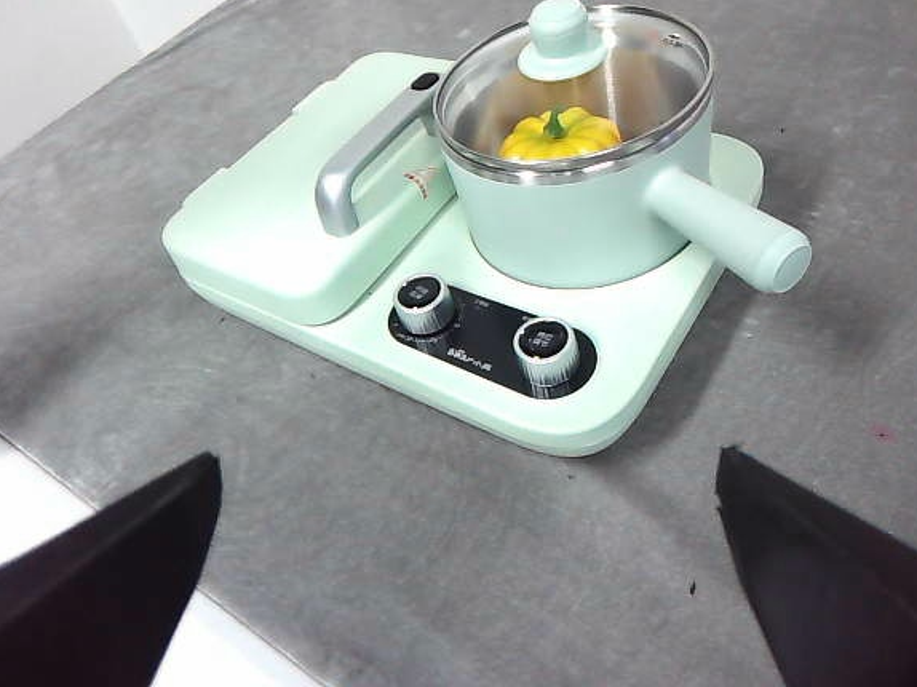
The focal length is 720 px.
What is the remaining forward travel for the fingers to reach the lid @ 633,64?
around 34.4 centimeters
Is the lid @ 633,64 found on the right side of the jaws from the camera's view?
yes
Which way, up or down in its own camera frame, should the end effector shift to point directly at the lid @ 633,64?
up
